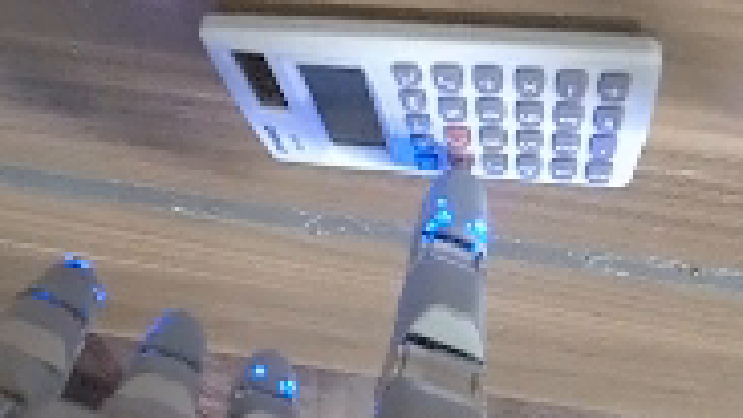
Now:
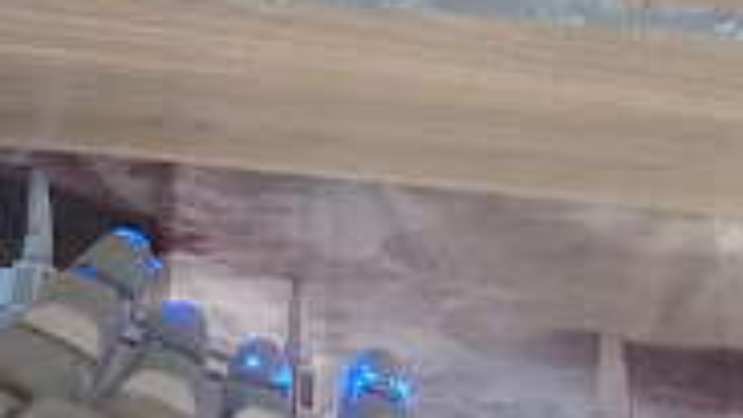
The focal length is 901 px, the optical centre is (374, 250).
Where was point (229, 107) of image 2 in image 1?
[252, 310]
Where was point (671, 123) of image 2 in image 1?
[707, 359]
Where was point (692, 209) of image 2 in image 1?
out of view
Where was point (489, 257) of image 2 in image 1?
out of view
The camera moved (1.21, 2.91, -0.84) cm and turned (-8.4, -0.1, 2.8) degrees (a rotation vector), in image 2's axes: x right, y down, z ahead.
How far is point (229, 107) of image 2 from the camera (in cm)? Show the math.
Match in image 1: (252, 310)
Lens distortion: small, but non-square pixels can throw off triangulation
Depth by eye ~ 41.9 cm
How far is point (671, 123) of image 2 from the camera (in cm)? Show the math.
Match in image 1: (707, 359)
Lens distortion: small, but non-square pixels can throw off triangulation
Depth by eye ~ 37.7 cm
